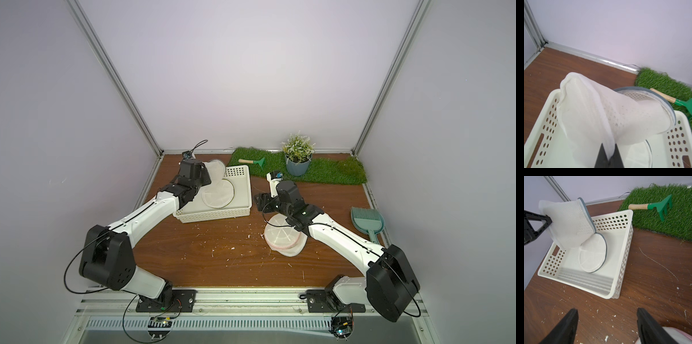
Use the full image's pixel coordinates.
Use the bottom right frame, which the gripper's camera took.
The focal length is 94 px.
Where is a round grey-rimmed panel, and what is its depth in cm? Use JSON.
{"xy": [592, 254], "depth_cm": 36.6}
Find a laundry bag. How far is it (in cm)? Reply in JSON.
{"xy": [569, 224], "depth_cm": 30.6}
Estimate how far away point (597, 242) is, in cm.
35.8
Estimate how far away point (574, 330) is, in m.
0.089
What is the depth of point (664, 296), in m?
0.238
